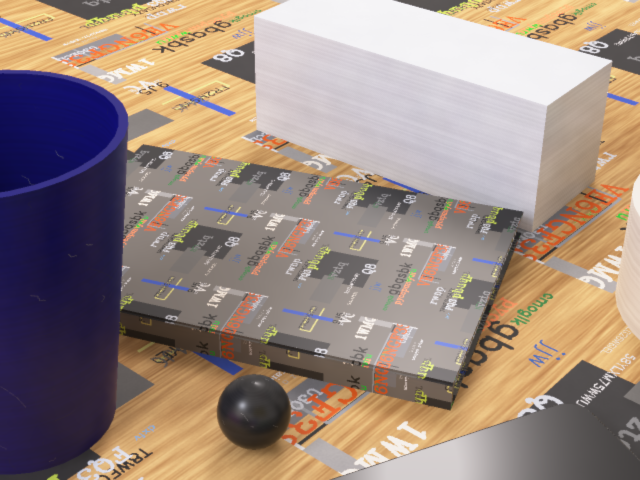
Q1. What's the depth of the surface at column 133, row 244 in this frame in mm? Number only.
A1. 498

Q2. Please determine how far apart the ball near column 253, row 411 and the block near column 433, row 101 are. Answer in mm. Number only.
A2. 202

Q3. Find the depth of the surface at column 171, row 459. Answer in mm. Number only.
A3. 403

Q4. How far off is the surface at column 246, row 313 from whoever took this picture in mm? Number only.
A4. 455

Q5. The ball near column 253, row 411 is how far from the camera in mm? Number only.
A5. 392

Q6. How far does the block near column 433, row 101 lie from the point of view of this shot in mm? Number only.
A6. 536

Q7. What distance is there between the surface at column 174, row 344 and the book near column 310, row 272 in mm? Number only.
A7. 64

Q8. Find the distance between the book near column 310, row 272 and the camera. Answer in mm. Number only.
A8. 480

